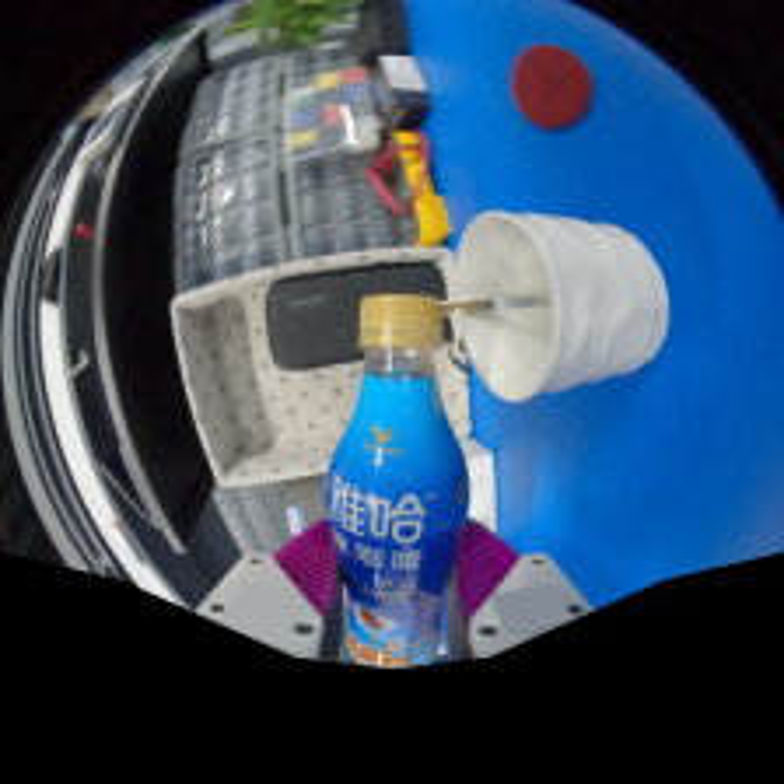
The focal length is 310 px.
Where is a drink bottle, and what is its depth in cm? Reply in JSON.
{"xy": [393, 491], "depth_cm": 8.4}
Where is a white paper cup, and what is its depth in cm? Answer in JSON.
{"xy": [561, 302], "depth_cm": 8.5}
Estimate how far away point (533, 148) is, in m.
0.16
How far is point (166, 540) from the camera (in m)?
0.51
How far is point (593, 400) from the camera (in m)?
0.19
